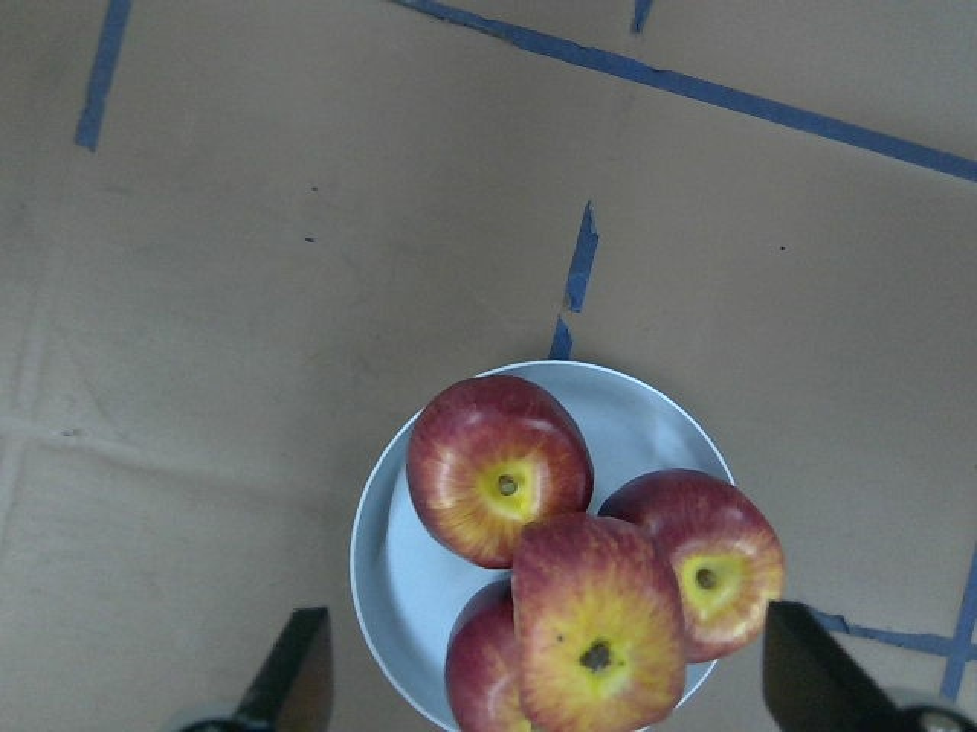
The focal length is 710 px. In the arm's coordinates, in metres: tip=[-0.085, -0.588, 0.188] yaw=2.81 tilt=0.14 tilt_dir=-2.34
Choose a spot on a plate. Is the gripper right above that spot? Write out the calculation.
Plate: pixel (412, 586)
Going straight down, the gripper lands at: (519, 557)
Error right in the image ≈ -0.041 m
Error up in the image ≈ -0.038 m
Image right, in the arm's axes = (cos(yaw), sin(yaw)) = (cos(2.81), sin(2.81)) = (-0.946, 0.326)
Image up, in the arm's axes = (-sin(yaw), cos(yaw)) = (-0.326, -0.946)
Move = error right × image right + error up × image up = -0.041 × (-0.946, 0.326) + (-0.038) × (-0.326, -0.946) = (0.051, 0.023) m
Goal = tip + move = (-0.085, -0.588) + (0.051, 0.023) = (-0.034, -0.565) m
Distance to move = √(0.051² + 0.023²) = 0.056 m
Lined up (within 0.02 m)? 0.056 ≥ 0.02, so no
